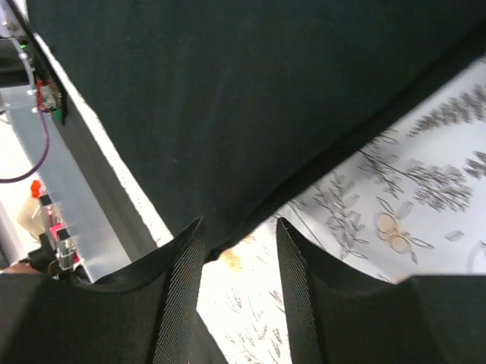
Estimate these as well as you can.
Laterally, the black cloth seen at (228, 102) lies away from the gripper tips by 0.005 m to the left.
The approach-axis offset between the TCP and the black cloth seen at (228, 102) is 0.038 m.
